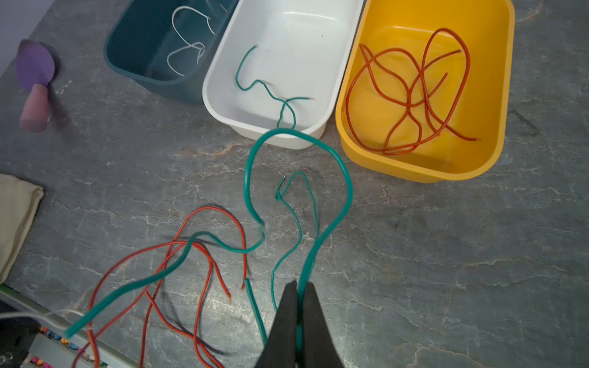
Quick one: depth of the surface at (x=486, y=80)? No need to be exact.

Roughly 9 in.

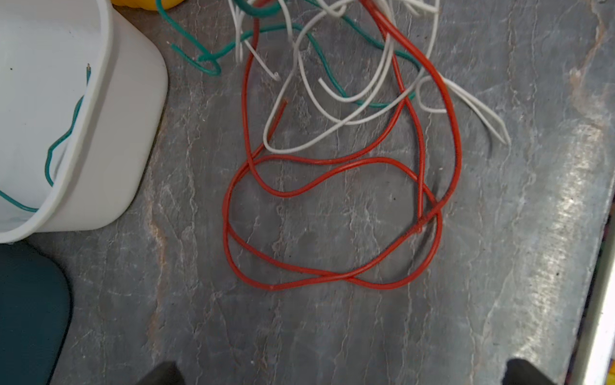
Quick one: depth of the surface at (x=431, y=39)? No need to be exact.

Roughly 8 in.

